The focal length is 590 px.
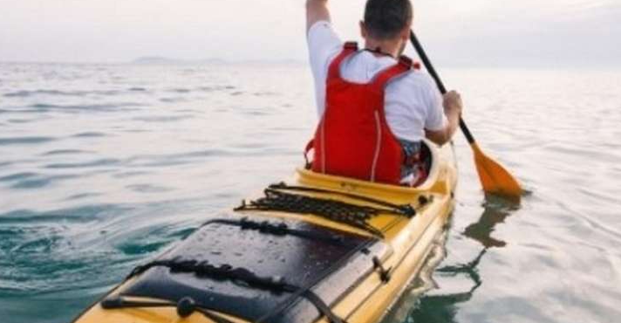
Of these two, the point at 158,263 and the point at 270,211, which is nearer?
the point at 158,263

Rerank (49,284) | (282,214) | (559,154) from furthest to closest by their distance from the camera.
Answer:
(559,154), (49,284), (282,214)

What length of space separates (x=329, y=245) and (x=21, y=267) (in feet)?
10.7

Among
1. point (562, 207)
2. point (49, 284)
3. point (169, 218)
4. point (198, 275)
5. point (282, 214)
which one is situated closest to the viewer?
point (198, 275)

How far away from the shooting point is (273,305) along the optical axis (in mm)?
2877

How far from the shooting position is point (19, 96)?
82.9 ft

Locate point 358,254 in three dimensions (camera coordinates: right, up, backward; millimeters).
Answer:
(279, -551, -3612)

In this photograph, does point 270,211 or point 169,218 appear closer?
point 270,211

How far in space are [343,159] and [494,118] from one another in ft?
59.4

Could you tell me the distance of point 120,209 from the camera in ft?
24.6

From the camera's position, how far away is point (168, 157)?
448 inches

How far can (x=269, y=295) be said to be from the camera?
295 cm

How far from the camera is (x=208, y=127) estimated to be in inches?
651

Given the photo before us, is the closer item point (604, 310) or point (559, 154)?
point (604, 310)

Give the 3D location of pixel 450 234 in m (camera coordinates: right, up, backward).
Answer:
(1.63, -0.84, -7.12)

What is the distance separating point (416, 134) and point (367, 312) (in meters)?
1.79

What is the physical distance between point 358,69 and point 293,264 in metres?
1.72

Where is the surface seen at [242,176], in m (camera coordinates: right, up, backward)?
(-1.15, -0.25, -9.98)

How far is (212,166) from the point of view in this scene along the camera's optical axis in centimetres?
1072

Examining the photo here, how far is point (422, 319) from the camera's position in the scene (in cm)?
466

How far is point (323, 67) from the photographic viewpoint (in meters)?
4.64

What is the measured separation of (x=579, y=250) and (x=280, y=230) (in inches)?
171

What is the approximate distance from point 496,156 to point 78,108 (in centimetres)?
1423
